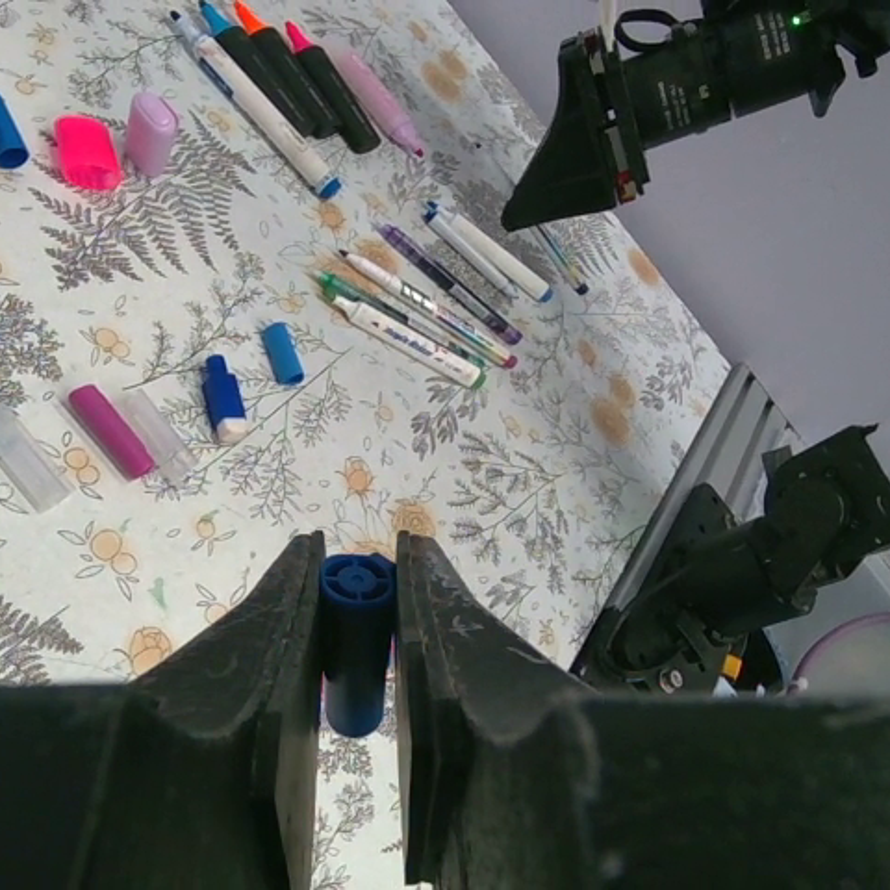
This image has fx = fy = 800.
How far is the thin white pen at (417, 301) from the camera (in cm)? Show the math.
Real size: about 13.2 cm
Endpoints: (340, 253), (516, 364)
Apparent size = sqrt((516 - 340)^2 + (364 - 253)^2) = 208 px
Distance from the camera = focal length * real size / apparent size = 800 * 13.2 / 208 = 50.8 cm
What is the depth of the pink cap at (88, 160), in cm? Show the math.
Real size: about 3.5 cm
Endpoints: (75, 115), (97, 190)
Apparent size = sqrt((97 - 75)^2 + (190 - 115)^2) = 78 px
Distance from the camera = focal length * real size / apparent size = 800 * 3.5 / 78 = 35.9 cm
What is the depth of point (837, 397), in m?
0.723
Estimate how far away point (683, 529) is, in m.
0.541
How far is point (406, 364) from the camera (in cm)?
45.7
